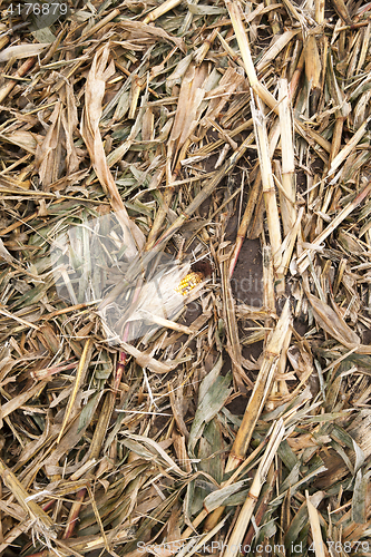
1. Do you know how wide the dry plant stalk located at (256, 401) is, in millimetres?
23 mm.
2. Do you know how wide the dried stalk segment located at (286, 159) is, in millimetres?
20 mm.
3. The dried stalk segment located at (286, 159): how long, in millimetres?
268 mm.
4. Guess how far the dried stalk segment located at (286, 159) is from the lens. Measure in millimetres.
809 mm.
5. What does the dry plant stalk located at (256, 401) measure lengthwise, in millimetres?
398 mm.
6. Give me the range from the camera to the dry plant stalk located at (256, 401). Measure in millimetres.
764 mm.
